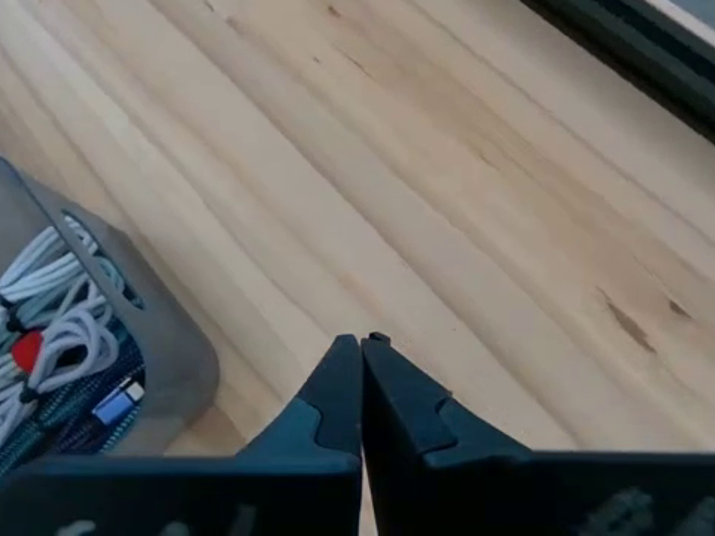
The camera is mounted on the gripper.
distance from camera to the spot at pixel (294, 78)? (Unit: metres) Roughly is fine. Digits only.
0.27

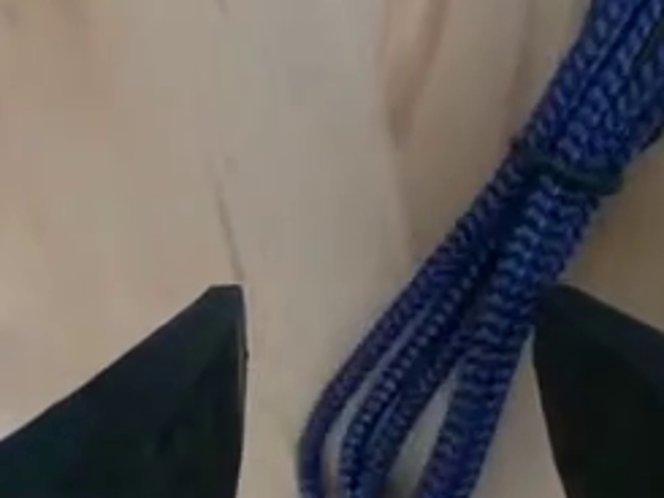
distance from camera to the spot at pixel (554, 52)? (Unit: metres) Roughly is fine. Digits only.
0.11

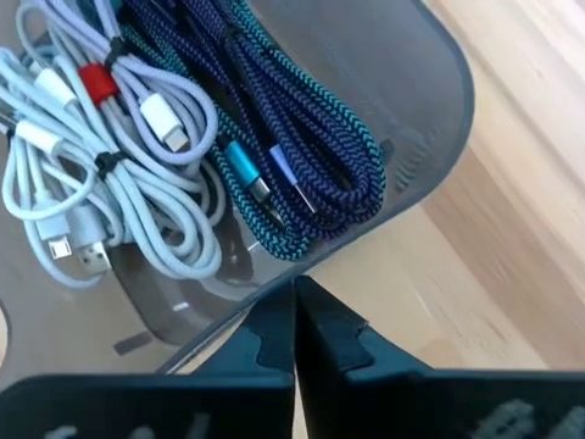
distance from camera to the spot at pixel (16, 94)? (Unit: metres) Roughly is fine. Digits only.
0.15

